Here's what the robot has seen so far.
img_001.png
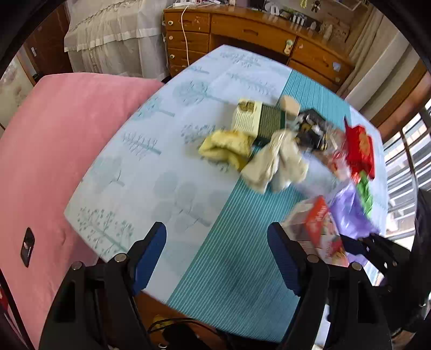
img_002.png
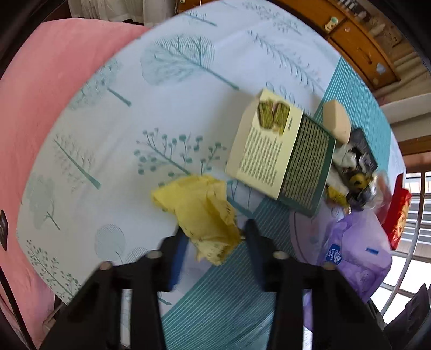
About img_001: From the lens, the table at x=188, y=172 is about two hundred fifty-two millimetres away.
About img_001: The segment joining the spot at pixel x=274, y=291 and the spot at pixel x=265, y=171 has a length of one hundred seventy-seven millimetres.
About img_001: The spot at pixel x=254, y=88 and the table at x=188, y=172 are two hundred fifty-eight millimetres apart.
